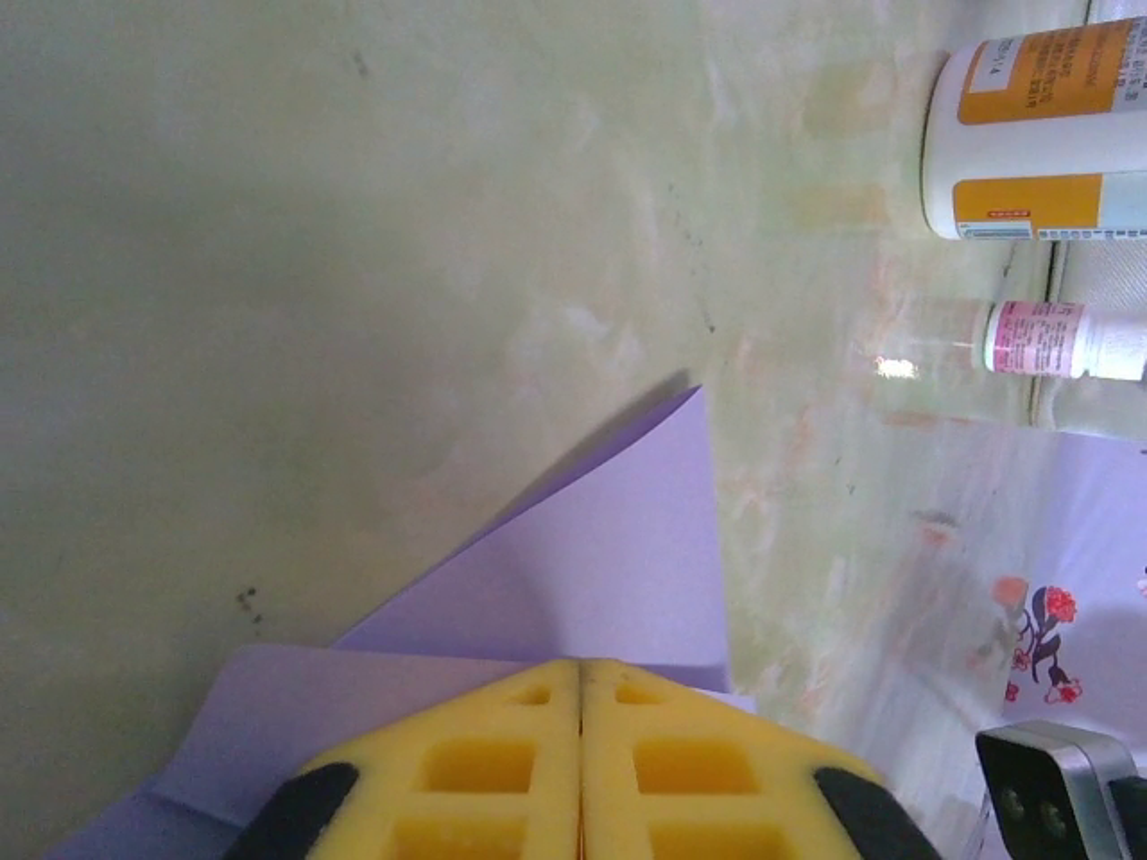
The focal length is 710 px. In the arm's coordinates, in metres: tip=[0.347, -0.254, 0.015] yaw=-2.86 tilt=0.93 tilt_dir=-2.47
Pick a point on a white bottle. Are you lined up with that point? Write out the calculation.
White bottle: at (1036, 117)
Where the gripper would land if it went straight down: (571, 645)
Offset right in the picture ≈ 0.135 m
Offset up in the picture ≈ 0.088 m
Picture right, in the arm's axes = (cos(yaw), sin(yaw)) = (cos(-2.86), sin(-2.86)) = (-0.961, -0.278)
Picture up, in the arm's axes = (-sin(yaw), cos(yaw)) = (0.278, -0.961)
Move = offset right × picture right + offset up × picture up = 0.135 × (-0.961, -0.278) + 0.088 × (0.278, -0.961) = (-0.105, -0.122) m
Goal = tip + move = (0.347, -0.254) + (-0.105, -0.122) = (0.242, -0.376) m
Length of the move = √((-0.105)² + (-0.122)²) = 0.161 m
Lined up (within 0.02 m)? 0.161 ≥ 0.02, so no
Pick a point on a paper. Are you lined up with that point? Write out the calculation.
Paper: at (603, 565)
Where the gripper would land if it went straight down: (571, 645)
Offset right in the picture ≈ 0.007 m
Offset up in the picture ≈ 0.009 m
Picture right, in the arm's axes = (cos(yaw), sin(yaw)) = (cos(-2.86), sin(-2.86)) = (-0.961, -0.278)
Picture up, in the arm's axes = (-sin(yaw), cos(yaw)) = (0.278, -0.961)
Move = offset right × picture right + offset up × picture up = 0.007 × (-0.961, -0.278) + 0.009 × (0.278, -0.961) = (-0.004, -0.011) m
Goal = tip + move = (0.347, -0.254) + (-0.004, -0.011) = (0.343, -0.265) m
Length of the move = √((-0.004)² + (-0.011)²) = 0.012 m
Lined up (within 0.02 m)? 0.012 < 0.02, so yes
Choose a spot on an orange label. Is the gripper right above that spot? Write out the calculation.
Orange label: at (1081, 70)
Where the gripper would land if it went straight down: (571, 645)
Offset right in the picture ≈ 0.136 m
Offset up in the picture ≈ 0.097 m
Picture right, in the arm's axes = (cos(yaw), sin(yaw)) = (cos(-2.86), sin(-2.86)) = (-0.961, -0.278)
Picture up, in the arm's axes = (-sin(yaw), cos(yaw)) = (0.278, -0.961)
Move = offset right × picture right + offset up × picture up = 0.136 × (-0.961, -0.278) + 0.097 × (0.278, -0.961) = (-0.104, -0.131) m
Goal = tip + move = (0.347, -0.254) + (-0.104, -0.131) = (0.243, -0.385) m
Length of the move = √((-0.104)² + (-0.131)²) = 0.167 m
Lined up (within 0.02 m)? 0.167 ≥ 0.02, so no
